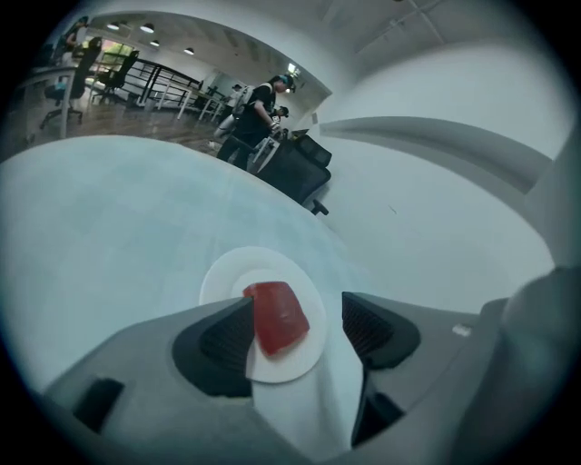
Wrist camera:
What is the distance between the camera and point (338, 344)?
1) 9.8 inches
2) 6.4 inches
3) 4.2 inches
2) 6.4 inches
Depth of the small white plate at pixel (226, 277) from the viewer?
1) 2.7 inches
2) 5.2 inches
2) 5.2 inches
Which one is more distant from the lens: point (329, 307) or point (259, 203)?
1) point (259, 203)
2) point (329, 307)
1) point (259, 203)
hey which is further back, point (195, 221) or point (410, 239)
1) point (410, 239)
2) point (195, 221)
1) point (410, 239)
